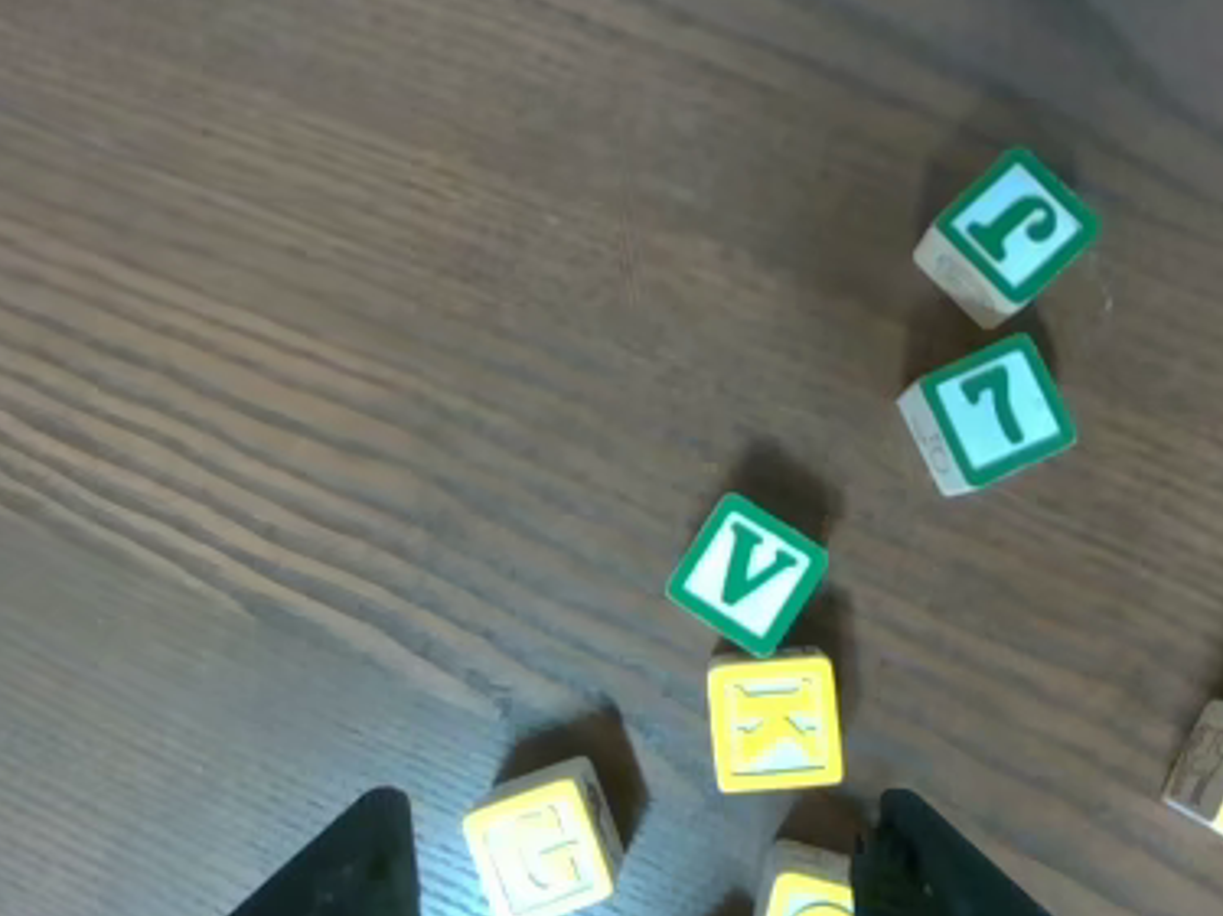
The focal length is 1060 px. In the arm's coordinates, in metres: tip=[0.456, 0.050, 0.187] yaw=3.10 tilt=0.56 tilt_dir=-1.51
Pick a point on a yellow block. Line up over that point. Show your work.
Yellow block: pixel (768, 692)
Spot straight below the gripper: (667, 675)
Gap right in the picture ≈ 0.024 m
Gap up in the picture ≈ -0.001 m
Picture right, in the arm's axes = (cos(yaw), sin(yaw)) = (cos(3.10), sin(3.10)) = (-0.999, 0.042)
Picture up, in the arm's axes = (-sin(yaw), cos(yaw)) = (-0.042, -0.999)
Move = gap right · picture right + gap up · picture up = 0.024 · (-0.999, 0.042) + (-0.001) · (-0.042, -0.999) = (-0.024, 0.002) m
New position = tip + move = (0.456, 0.050) + (-0.024, 0.002) = (0.432, 0.052) m
Length of the move = √((-0.024)² + 0.002²) = 0.024 m
Already lined up (within 0.02 m)? 0.024 ≥ 0.02, so no
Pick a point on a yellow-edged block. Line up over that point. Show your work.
Yellow-edged block: pixel (543, 839)
Spot straight below the gripper: (667, 675)
Gap right in the picture ≈ -0.029 m
Gap up in the picture ≈ -0.037 m
Picture right, in the arm's axes = (cos(yaw), sin(yaw)) = (cos(3.10), sin(3.10)) = (-0.999, 0.042)
Picture up, in the arm's axes = (-sin(yaw), cos(yaw)) = (-0.042, -0.999)
Move = gap right · picture right + gap up · picture up = -0.029 · (-0.999, 0.042) + (-0.037) · (-0.042, -0.999) = (0.031, 0.036) m
New position = tip + move = (0.456, 0.050) + (0.031, 0.036) = (0.487, 0.086) m
Length of the move = √(0.031² + 0.036²) = 0.048 m
Already lined up (within 0.02 m)? 0.048 ≥ 0.02, so no
